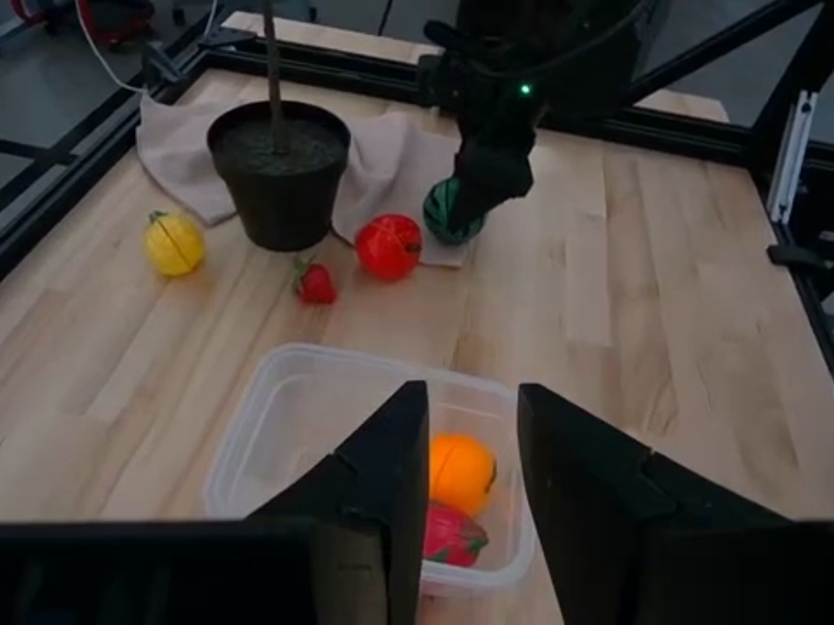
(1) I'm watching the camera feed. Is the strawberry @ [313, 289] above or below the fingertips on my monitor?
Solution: above
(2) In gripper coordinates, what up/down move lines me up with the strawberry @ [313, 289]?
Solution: 8.5 centimetres down
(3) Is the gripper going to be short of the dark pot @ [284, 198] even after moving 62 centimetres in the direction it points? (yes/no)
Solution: no
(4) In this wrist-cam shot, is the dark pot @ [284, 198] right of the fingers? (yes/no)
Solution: no
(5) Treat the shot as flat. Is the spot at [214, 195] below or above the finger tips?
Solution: above
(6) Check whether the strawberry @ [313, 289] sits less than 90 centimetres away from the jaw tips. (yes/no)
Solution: yes
